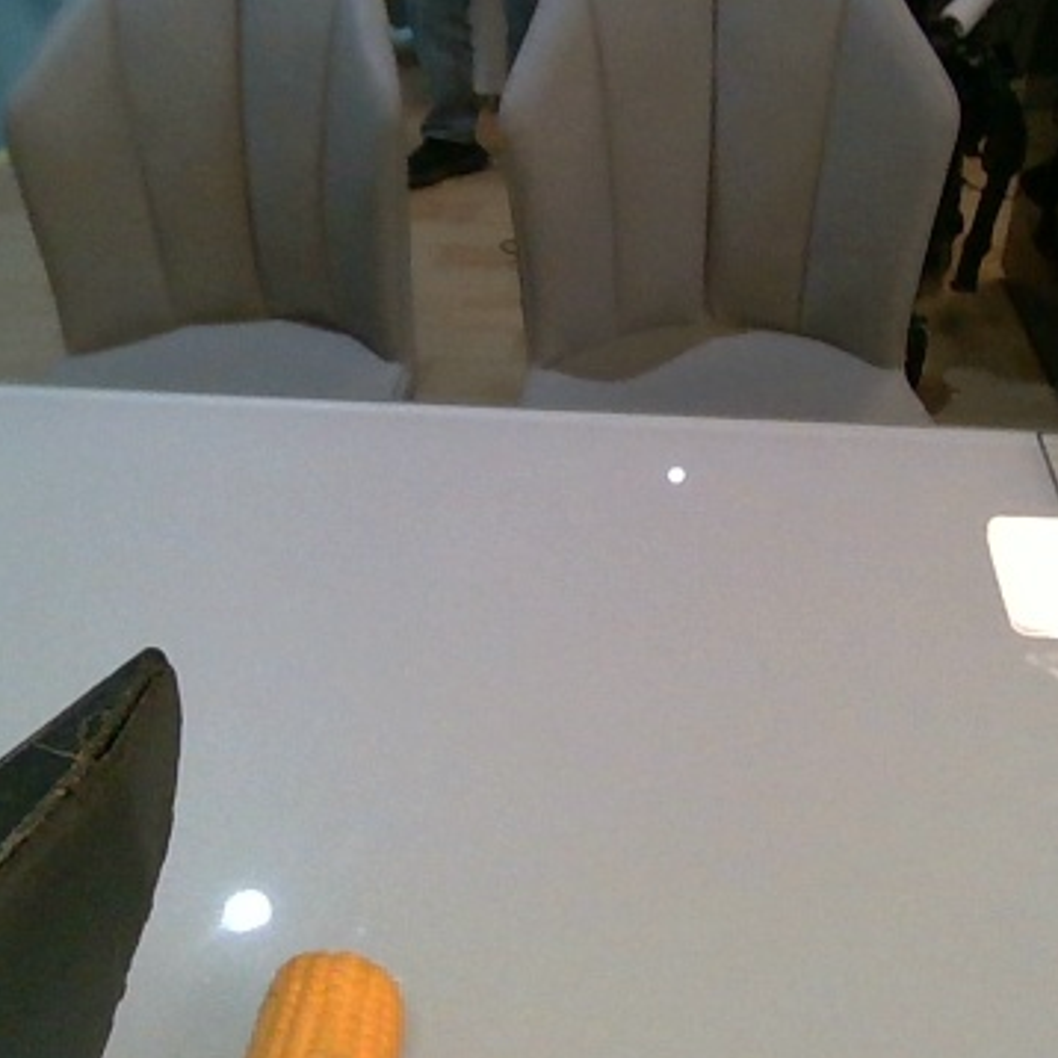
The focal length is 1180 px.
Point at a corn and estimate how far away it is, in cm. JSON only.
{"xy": [320, 1047], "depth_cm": 37.0}
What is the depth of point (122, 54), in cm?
115.3
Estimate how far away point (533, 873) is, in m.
0.495
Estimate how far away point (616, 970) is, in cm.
45.5
